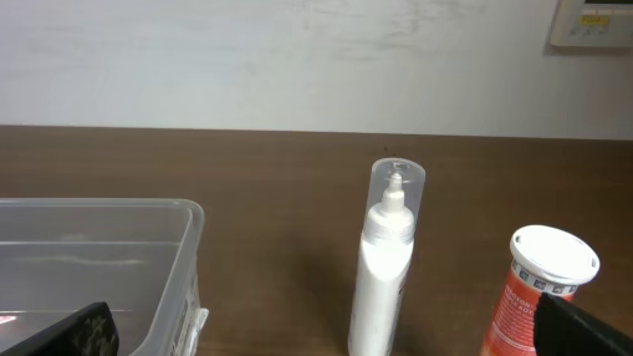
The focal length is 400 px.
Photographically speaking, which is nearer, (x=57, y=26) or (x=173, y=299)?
(x=173, y=299)

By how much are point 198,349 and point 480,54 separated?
1.695 ft

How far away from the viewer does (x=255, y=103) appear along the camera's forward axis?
0.60 m

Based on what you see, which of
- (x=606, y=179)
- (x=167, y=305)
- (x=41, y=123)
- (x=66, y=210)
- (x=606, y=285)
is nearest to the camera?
(x=167, y=305)

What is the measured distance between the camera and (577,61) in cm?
57.2

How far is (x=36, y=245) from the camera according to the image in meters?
0.28

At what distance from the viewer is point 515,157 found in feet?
1.87

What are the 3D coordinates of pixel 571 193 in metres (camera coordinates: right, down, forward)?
(0.307, 0.019, 0.489)

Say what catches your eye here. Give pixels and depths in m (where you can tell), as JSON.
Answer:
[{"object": "clear cap", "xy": [413, 186]}, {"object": "white cap", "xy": [555, 254], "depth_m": 0.171}]

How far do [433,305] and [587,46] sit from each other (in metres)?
0.46

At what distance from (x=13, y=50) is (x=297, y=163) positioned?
1.449ft

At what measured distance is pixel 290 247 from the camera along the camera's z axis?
38.6 centimetres

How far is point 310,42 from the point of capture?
1.850ft

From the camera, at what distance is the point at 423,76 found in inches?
23.04

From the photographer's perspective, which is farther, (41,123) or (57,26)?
(41,123)

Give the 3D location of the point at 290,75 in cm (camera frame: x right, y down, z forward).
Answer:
(-3.8, -14.9, 58.5)

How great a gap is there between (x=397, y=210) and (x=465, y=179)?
0.32m

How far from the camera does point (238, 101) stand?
60.4cm
